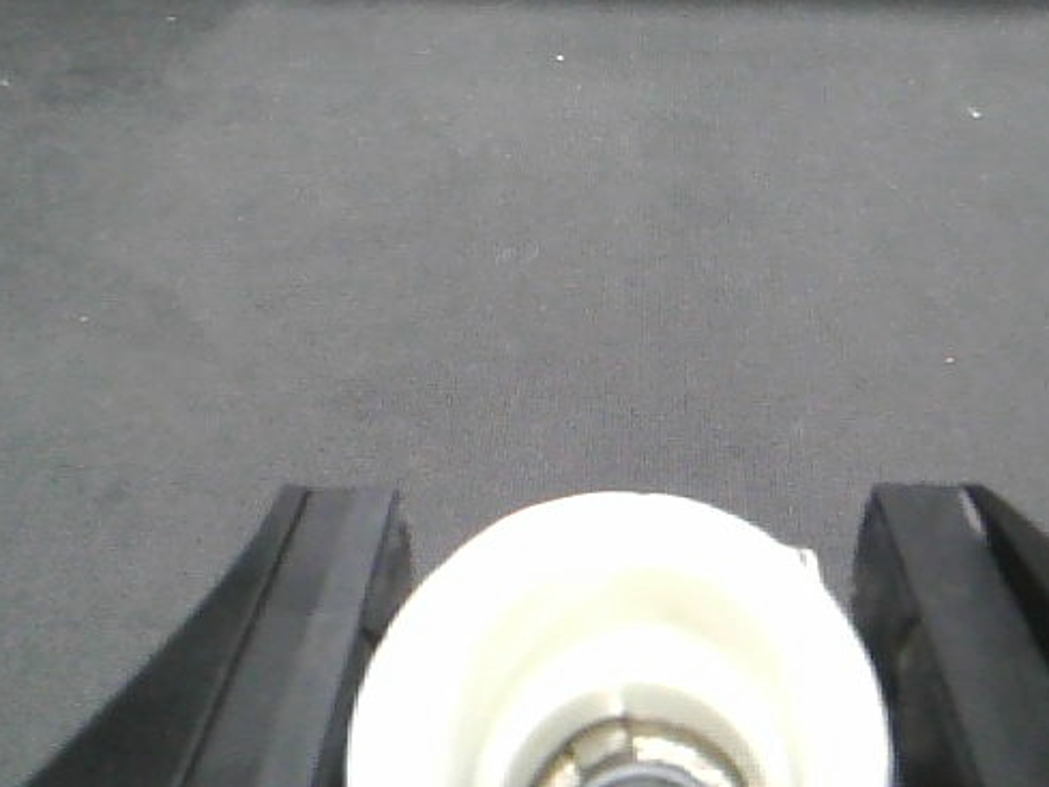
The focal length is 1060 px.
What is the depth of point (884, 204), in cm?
71.0
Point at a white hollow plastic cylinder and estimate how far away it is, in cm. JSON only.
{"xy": [593, 610], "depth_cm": 10.2}
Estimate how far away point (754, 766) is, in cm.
9.2
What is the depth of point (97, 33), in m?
0.846
